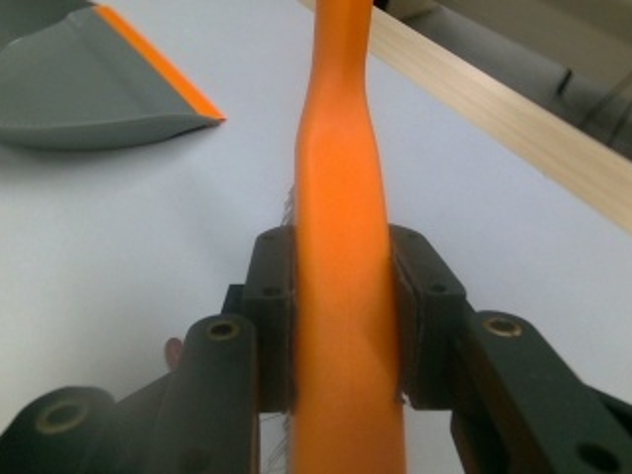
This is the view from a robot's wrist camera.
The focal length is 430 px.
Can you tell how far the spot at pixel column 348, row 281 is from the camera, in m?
0.083 m

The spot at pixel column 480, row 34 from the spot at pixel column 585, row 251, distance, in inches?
73.6 in

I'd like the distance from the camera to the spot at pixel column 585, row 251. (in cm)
23.8 cm

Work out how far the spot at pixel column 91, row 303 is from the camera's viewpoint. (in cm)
18.8 cm

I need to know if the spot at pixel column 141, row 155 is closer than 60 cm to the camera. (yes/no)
yes

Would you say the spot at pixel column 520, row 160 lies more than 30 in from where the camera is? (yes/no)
no

